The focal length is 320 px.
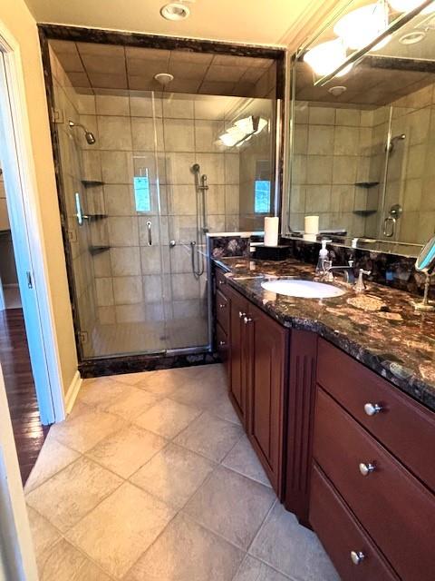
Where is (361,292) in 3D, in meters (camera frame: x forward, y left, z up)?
(1.40, -0.63, -0.01)

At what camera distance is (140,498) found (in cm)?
144

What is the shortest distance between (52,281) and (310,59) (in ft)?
6.90

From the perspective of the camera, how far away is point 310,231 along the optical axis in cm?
214

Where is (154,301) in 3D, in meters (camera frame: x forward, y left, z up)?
(3.56, 0.70, -0.13)

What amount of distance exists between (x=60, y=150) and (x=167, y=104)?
1344 mm

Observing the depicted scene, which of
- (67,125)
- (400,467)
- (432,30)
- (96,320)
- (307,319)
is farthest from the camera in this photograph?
(96,320)

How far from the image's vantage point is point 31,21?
73.8 inches

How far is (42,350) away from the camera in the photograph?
6.23 feet

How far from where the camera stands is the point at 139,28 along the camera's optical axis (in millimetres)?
2049

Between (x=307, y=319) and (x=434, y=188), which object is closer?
(x=307, y=319)

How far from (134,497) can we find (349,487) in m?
0.98

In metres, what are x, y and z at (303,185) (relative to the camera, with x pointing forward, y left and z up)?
(2.36, -0.63, 0.77)

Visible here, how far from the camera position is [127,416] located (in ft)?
6.68

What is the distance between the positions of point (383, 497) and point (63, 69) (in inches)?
123

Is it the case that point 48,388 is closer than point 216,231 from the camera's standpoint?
Yes

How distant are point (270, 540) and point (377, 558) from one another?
54cm

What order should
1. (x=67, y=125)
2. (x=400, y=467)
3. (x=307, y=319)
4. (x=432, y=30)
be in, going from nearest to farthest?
(x=400, y=467)
(x=307, y=319)
(x=432, y=30)
(x=67, y=125)

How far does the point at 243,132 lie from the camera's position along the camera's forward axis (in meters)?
3.14

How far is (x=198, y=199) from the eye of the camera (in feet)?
11.3

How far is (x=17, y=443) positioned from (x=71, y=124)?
7.81 ft

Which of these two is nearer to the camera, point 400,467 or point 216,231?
point 400,467

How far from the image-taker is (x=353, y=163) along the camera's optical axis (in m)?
1.82
